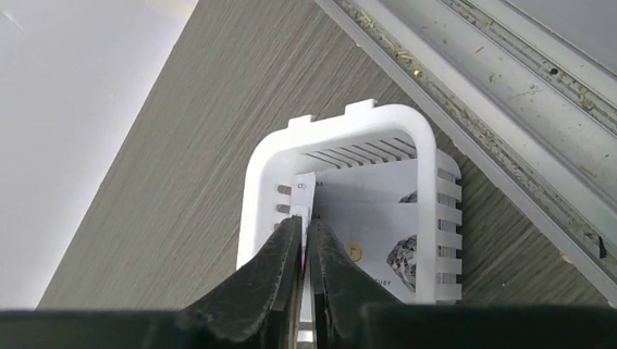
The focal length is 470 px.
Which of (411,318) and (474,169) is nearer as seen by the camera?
(411,318)

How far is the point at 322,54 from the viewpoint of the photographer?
0.889ft

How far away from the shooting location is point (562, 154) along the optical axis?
0.213 meters

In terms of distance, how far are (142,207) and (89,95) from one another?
0.119 m

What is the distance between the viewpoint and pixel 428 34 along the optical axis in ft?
0.904

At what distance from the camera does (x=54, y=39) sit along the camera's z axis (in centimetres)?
38.3

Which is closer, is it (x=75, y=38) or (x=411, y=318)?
(x=411, y=318)

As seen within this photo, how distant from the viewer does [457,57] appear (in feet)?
0.853

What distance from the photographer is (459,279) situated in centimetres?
18.6

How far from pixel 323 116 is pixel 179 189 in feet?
0.504

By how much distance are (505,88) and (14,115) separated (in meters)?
0.400

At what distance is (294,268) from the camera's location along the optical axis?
0.351ft

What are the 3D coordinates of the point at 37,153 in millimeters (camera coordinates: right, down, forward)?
(-259, -20, 448)

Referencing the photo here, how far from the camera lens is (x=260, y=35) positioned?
31.8 centimetres

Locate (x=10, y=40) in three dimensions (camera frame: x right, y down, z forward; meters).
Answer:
(-0.236, -0.106, 0.370)

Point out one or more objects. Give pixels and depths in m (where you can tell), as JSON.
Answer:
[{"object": "white basket", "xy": [337, 127], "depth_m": 0.197}, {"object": "pale credit card", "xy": [306, 190]}]

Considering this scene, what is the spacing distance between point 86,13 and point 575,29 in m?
0.351

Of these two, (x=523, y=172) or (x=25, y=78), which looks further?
(x=25, y=78)
